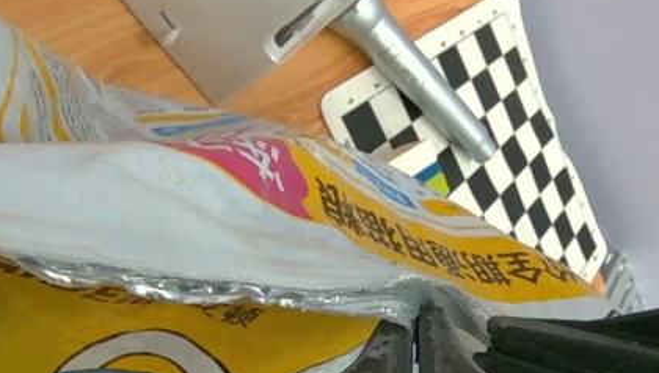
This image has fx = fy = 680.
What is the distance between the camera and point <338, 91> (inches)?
21 in or so.
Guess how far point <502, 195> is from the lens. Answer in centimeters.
Around 66 cm.
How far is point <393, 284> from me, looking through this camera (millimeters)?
It's about 141 mm away.
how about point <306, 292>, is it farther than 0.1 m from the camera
Yes.
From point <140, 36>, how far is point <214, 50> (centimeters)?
approx 4 cm
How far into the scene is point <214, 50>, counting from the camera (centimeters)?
Looks like 42 cm.
